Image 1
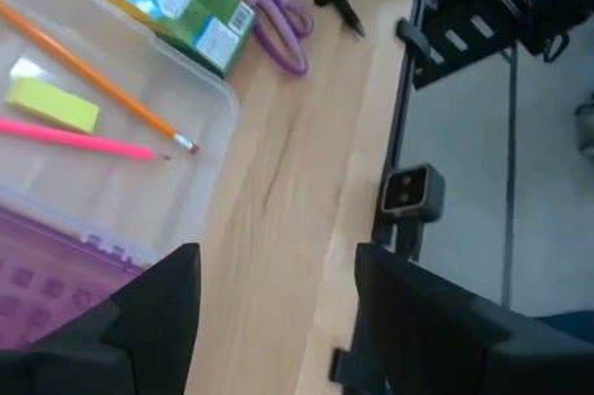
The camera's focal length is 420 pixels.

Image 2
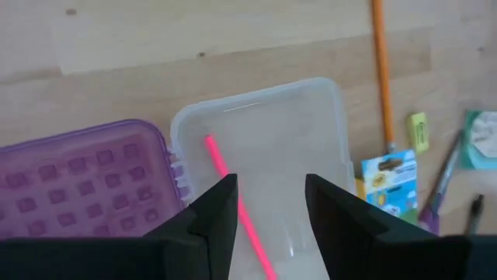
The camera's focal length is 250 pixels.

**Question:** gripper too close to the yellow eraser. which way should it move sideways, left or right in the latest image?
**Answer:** Left

